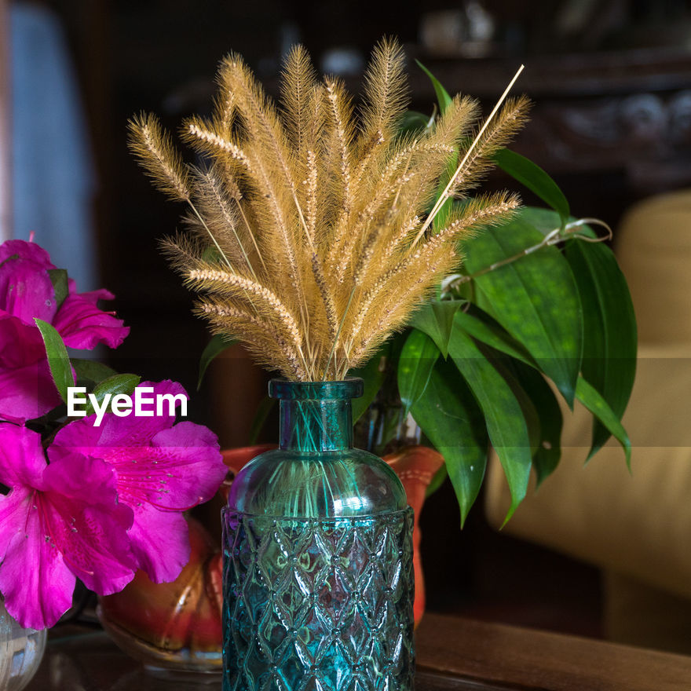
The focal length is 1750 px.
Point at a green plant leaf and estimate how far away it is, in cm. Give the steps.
Location: (605, 329)
Edges: (596, 244), (605, 441)
Size in the image = √((605 − 596)² + (441 − 244)²) = 197 px
Physical size ≈ 9.0 cm
Distance = focal length × physical size / size in the image = 1750 × 9.0 / 197 = 79.9 cm
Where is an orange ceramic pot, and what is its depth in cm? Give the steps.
Location: (198, 586)
Edges: (116, 641), (442, 462)
Size in the image = √((442 − 116)² + (641 − 462)²) = 372 px
Physical size ≈ 16.2 cm
Distance = focal length × physical size / size in the image = 1750 × 16.2 / 372 = 76.2 cm
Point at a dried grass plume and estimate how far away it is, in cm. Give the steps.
Location: (322, 209)
Edges: (169, 257), (521, 125)
Size in the image = √((521 − 169)² + (257 − 125)²) = 376 px
Physical size ≈ 14.5 cm
Distance = focal length × physical size / size in the image = 1750 × 14.5 / 376 = 67.5 cm
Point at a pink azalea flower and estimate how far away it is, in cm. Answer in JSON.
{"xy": [37, 527], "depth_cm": 68.3}
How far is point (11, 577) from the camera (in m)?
0.68
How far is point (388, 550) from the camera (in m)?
0.68
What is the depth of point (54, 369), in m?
0.67
